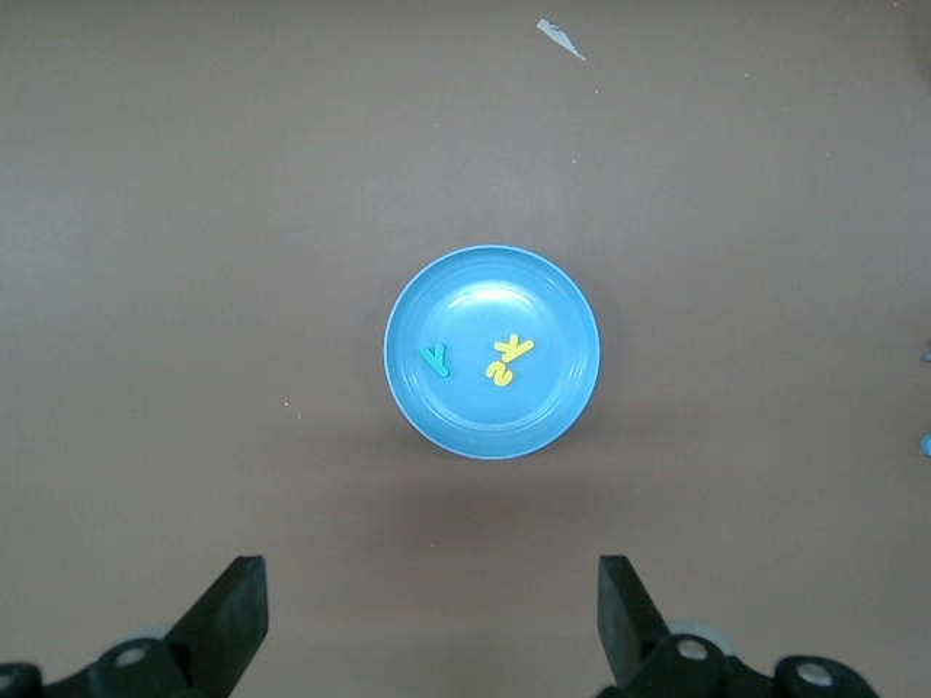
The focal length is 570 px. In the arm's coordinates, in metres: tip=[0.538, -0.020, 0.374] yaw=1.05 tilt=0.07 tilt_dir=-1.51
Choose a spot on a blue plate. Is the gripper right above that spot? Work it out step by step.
Blue plate: pixel (492, 349)
Spot straight below the gripper: (482, 370)
Gap right in the picture: about 0.010 m
Gap up in the picture: about 0.019 m
Picture right, in the arm's axes = (cos(yaw), sin(yaw)) = (cos(1.05), sin(1.05)) = (0.498, 0.867)
Picture up, in the arm's axes = (-sin(yaw), cos(yaw)) = (-0.867, 0.498)
Move = gap right * picture right + gap up * picture up = 0.010 * (0.498, 0.867) + 0.019 * (-0.867, 0.498) = (-0.011, 0.018) m
New position = tip + move = (0.538, -0.020) + (-0.011, 0.018) = (0.527, -0.002) m
Distance to move = sqrt((-0.011)^2 + 0.018^2) = 0.021 m
Lined up (within 0.02 m)? 0.021 >= 0.02, so no
